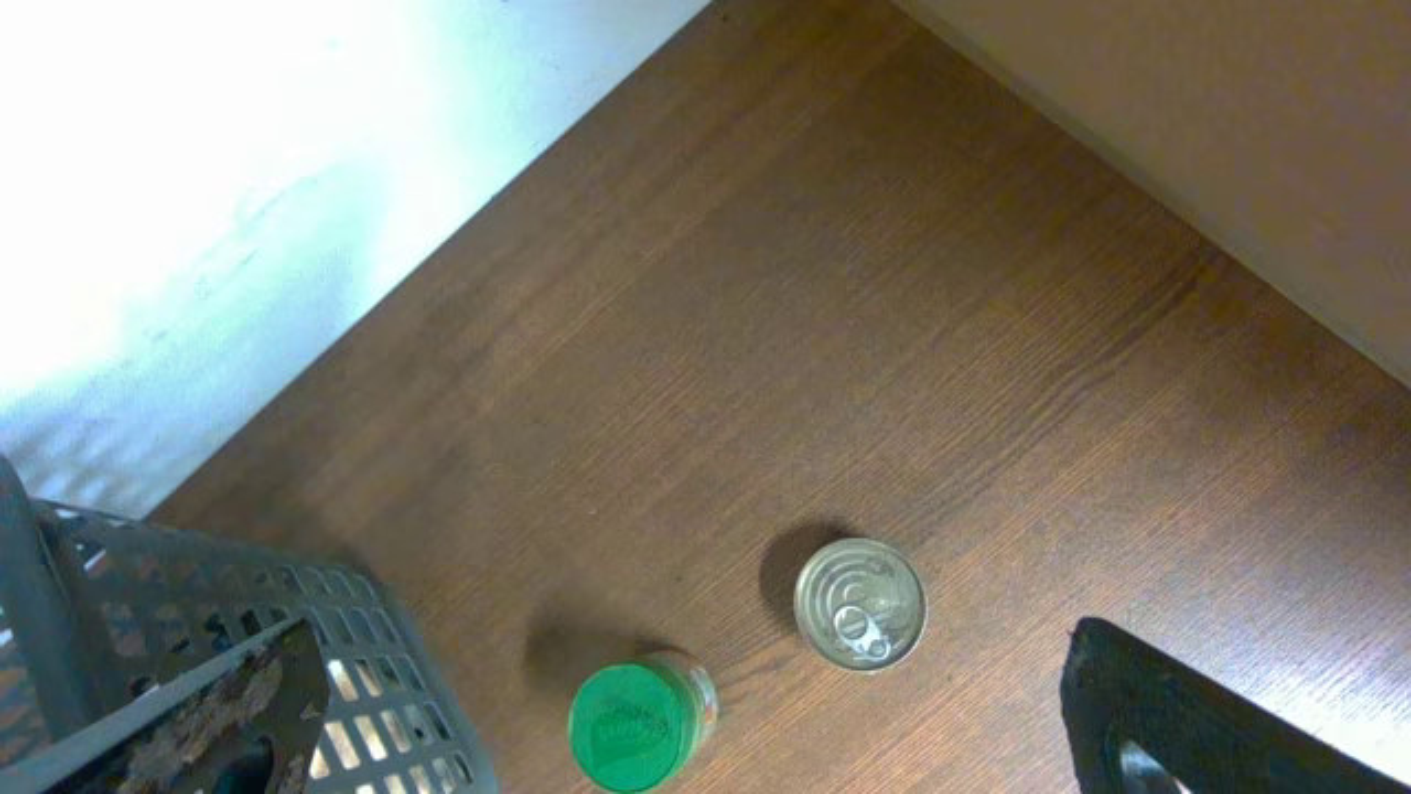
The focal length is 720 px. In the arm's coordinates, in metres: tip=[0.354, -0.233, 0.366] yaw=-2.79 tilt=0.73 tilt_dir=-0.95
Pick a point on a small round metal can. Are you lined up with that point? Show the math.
Small round metal can: pixel (860, 596)
Going straight down, the gripper lands at: (836, 605)
Offset right in the picture ≈ 0.013 m
Offset up in the picture ≈ 0.005 m
Picture right, in the arm's axes = (cos(yaw), sin(yaw)) = (cos(-2.79), sin(-2.79)) = (-0.939, -0.344)
Picture up, in the arm's axes = (-sin(yaw), cos(yaw)) = (0.344, -0.939)
Move = offset right × picture right + offset up × picture up = 0.013 × (-0.939, -0.344) + 0.005 × (0.344, -0.939) = (-0.010, -0.009) m
New position = tip + move = (0.354, -0.233) + (-0.010, -0.009) = (0.344, -0.242) m
Distance to move = √((-0.010)² + (-0.009)²) = 0.013 m
Lined up (within 0.02 m)? 0.013 < 0.02, so yes
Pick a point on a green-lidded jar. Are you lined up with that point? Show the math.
Green-lidded jar: pixel (644, 715)
Going straight down, the gripper lands at: (836, 605)
Offset right in the picture ≈ -0.100 m
Offset up in the picture ≈ -0.057 m
Picture right, in the arm's axes = (cos(yaw), sin(yaw)) = (cos(-2.79), sin(-2.79)) = (-0.939, -0.344)
Picture up, in the arm's axes = (-sin(yaw), cos(yaw)) = (0.344, -0.939)
Move = offset right × picture right + offset up × picture up = -0.100 × (-0.939, -0.344) + (-0.057) × (0.344, -0.939) = (0.074, 0.088) m
New position = tip + move = (0.354, -0.233) + (0.074, 0.088) = (0.428, -0.145) m
Distance to move = √(0.074² + 0.088²) = 0.115 m
Lined up (within 0.02 m)? 0.115 ≥ 0.02, so no
